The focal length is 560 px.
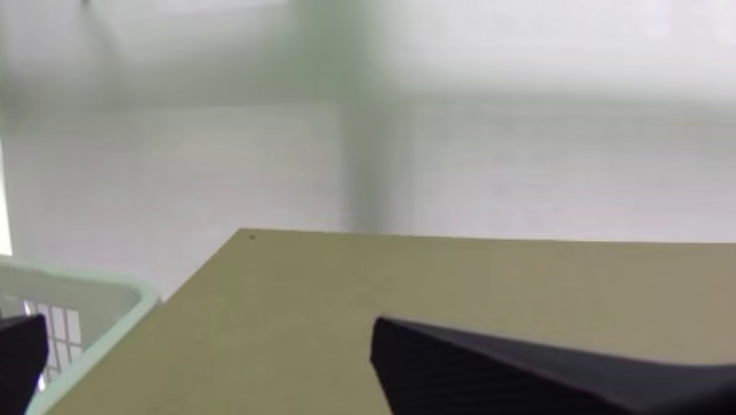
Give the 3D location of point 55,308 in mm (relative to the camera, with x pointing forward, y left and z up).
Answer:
(497, 315, -108)

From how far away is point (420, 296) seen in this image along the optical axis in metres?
0.45

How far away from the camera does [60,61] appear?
1.992 feet

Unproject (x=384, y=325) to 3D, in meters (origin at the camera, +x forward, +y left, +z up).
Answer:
(0.109, -0.004, -0.023)

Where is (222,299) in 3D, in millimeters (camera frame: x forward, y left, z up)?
(444, 118, -77)

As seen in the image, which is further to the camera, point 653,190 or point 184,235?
point 184,235

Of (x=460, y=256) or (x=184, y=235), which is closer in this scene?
(x=460, y=256)

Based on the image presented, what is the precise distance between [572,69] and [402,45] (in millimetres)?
190

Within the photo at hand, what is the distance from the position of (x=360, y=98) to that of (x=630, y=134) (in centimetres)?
31.1

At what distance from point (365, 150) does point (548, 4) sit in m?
0.26

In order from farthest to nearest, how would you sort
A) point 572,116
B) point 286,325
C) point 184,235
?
point 184,235, point 572,116, point 286,325

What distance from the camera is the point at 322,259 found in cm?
52.3

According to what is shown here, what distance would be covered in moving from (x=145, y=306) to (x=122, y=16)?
36.2 centimetres

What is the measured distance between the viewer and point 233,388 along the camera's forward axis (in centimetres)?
32.9

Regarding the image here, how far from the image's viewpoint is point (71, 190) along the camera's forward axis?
66.3 cm

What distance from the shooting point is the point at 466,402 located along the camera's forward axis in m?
0.08

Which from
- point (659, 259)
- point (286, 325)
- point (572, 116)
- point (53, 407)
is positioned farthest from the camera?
point (572, 116)

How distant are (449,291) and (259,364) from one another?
175 millimetres

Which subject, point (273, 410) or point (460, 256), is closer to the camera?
point (273, 410)

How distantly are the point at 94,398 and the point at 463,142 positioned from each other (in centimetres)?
44.7

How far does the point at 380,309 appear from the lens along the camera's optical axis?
17.00 inches

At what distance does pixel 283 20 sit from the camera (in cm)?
57.5

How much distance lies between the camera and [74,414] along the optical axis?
0.29 meters
